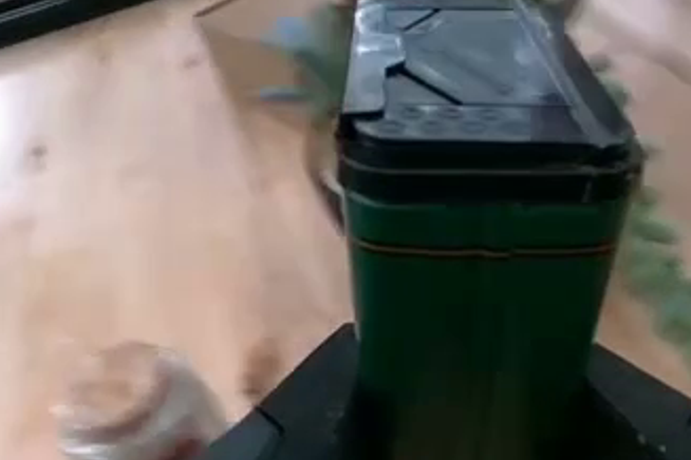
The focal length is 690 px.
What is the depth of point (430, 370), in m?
0.078
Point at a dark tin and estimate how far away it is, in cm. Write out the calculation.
Pixel: (474, 266)
Opposite edges: (356, 308), (599, 308)
Size in pixels = 599 - 356 = 243 px
Physical size ≈ 2.6 cm
Distance from the camera = focal length * physical size / size in pixels = 690 * 2.6 / 243 = 7.4 cm
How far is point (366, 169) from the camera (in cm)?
6.6
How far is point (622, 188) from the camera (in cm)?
6.7
